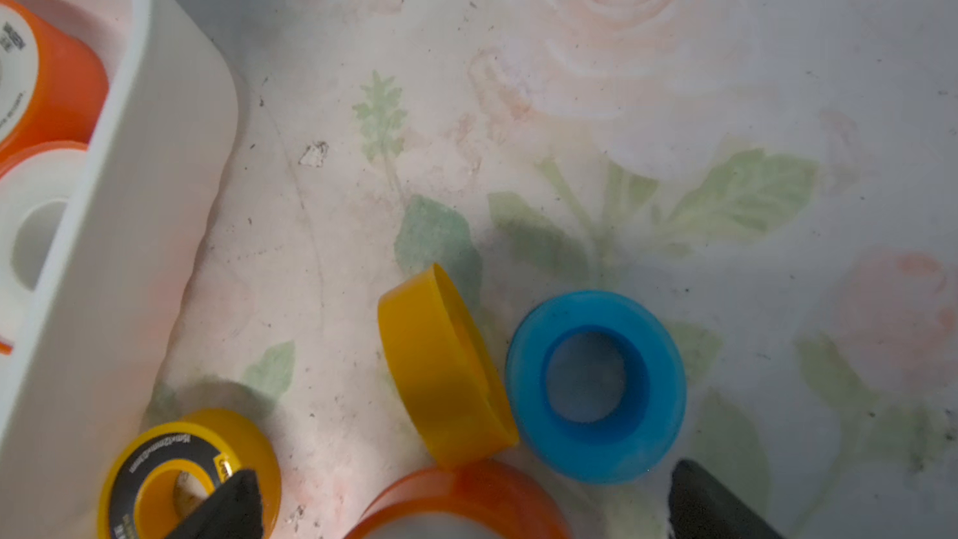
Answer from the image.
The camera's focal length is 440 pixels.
Input: If the blue roll at 609,450 is towed to the left on screen, is it being pulled toward the yellow roll at 445,374?
Output: yes
Input: If the gripper shifted slightly left, as seen from its camera, would its distance to the blue roll at 609,450 become smaller or larger?
Output: larger
